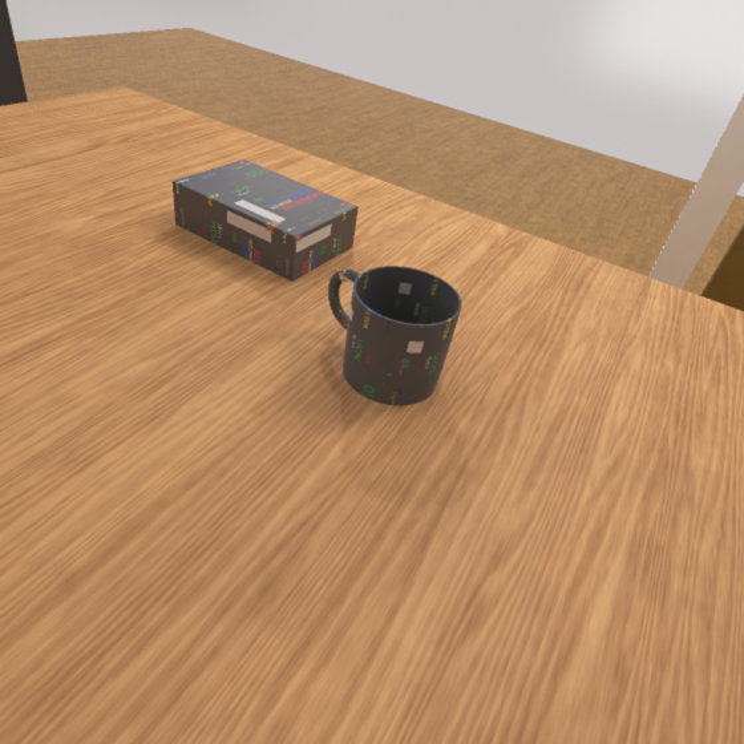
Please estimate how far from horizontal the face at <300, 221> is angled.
0°.
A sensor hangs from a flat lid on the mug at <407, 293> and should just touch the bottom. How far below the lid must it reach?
7.3 centimeters.
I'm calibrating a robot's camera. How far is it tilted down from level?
39°.
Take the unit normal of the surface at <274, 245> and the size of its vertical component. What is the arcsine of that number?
0°.
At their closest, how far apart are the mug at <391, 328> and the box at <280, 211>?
7.9 centimeters.
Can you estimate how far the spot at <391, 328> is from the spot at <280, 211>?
23.8 centimeters.
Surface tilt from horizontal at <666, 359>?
0°.
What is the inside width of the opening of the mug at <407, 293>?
8.0 centimeters.
